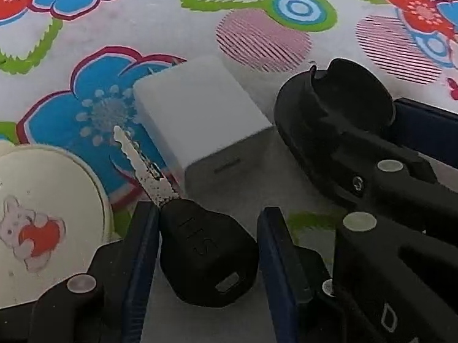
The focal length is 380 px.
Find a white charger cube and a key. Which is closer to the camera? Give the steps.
White charger cube: at (208, 130), depth: about 13.6 cm
Key: at (208, 257), depth: about 10.6 cm
Depths: 10.6 < 13.6
Closer to the camera: key
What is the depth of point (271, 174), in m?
0.15
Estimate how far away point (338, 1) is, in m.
0.24
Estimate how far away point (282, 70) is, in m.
0.19
